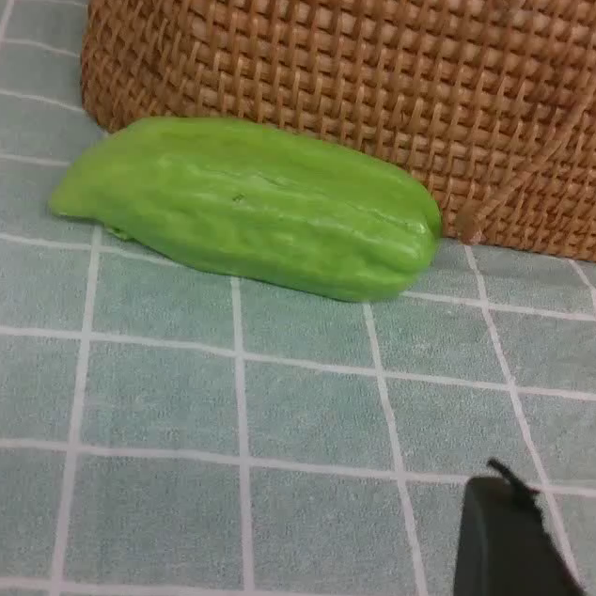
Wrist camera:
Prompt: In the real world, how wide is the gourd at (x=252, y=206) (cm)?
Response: 5.1 cm or so.

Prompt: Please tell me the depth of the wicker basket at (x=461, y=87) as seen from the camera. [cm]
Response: Estimated at 28.8 cm.

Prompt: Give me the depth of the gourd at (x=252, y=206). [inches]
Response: Close to 10.5 in.

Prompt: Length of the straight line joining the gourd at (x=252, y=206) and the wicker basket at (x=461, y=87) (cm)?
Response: About 8.5 cm apart.

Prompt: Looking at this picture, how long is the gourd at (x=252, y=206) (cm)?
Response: 12.1 cm or so.

